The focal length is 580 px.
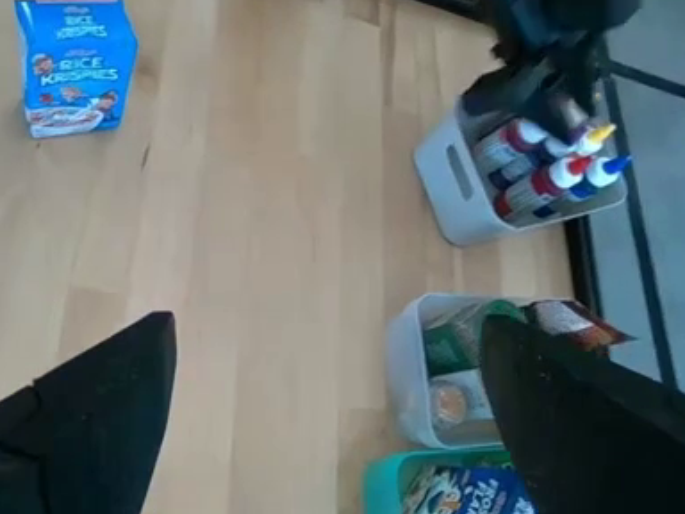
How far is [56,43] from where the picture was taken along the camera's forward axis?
36.3cm

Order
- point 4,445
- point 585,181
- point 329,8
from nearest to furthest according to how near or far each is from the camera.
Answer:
point 4,445 < point 585,181 < point 329,8

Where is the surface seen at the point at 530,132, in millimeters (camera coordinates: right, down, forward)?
(183, -122, 587)

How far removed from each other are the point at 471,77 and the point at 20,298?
1.812 ft

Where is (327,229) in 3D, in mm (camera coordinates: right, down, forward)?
(-16, -27, 557)

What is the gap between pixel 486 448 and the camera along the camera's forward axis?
1.588 feet

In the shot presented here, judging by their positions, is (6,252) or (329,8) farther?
(329,8)

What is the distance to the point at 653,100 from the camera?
7.864 feet

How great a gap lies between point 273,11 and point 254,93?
110 mm

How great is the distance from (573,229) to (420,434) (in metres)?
0.34

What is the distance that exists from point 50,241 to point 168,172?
11.8 cm

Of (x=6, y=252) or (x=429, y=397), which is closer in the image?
(x=6, y=252)

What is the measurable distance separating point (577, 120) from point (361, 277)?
0.25 metres

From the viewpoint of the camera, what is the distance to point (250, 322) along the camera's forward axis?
1.625 ft

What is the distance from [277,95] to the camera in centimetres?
57.7

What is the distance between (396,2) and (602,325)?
429mm

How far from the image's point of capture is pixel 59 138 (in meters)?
0.47

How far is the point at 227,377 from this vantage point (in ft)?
1.55

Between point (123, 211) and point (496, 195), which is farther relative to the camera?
point (496, 195)

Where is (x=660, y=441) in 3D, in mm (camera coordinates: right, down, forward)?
(35, 20, 68)

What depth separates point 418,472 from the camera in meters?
0.48

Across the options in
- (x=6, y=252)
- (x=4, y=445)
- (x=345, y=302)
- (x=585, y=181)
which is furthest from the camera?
(x=585, y=181)

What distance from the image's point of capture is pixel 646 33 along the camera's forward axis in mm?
2532
